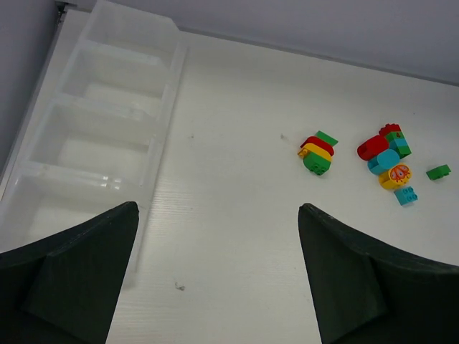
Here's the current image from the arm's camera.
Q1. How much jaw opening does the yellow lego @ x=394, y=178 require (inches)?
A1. 1.6 inches.

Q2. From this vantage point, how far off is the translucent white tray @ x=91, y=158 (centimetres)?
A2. 48.2 centimetres.

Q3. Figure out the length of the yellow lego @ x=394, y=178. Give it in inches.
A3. 2.7 inches.

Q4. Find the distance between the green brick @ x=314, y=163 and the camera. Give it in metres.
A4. 0.549 metres.

